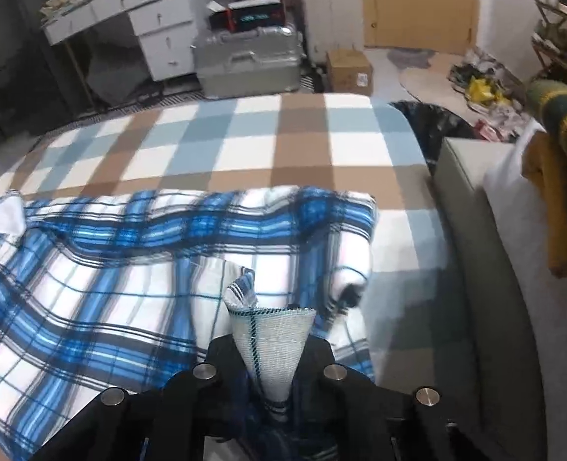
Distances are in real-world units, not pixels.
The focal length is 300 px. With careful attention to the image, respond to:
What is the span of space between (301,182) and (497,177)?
0.18 metres

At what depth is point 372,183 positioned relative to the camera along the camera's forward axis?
27.9 centimetres

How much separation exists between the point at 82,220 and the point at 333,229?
0.758 ft

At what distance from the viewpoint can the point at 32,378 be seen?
0.16 metres

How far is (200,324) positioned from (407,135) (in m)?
0.30

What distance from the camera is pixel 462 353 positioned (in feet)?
0.56

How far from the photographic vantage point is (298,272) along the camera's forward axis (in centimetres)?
19.3

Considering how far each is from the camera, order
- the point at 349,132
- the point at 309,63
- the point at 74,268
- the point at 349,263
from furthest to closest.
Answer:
the point at 309,63 > the point at 349,132 > the point at 74,268 > the point at 349,263

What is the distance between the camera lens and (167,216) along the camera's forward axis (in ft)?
0.79

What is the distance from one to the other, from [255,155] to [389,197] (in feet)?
0.49

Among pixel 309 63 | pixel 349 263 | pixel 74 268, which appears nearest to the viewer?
pixel 349 263

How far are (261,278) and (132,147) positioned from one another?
0.30m

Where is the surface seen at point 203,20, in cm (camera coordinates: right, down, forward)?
(-38.6, -104.9, 120.8)

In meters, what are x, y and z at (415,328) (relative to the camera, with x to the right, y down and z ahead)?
(0.092, 0.068, 0.190)

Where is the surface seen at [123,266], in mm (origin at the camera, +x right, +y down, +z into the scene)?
(-129, 30, 220)

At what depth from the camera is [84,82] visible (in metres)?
1.40

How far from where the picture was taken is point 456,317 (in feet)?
0.62

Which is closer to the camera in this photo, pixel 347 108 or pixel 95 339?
pixel 95 339

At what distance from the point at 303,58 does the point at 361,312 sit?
1341mm

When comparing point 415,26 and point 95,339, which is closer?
point 95,339

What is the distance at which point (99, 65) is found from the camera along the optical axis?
1.37 metres

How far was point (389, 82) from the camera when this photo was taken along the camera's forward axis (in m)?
1.26

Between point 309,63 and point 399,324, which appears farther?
point 309,63
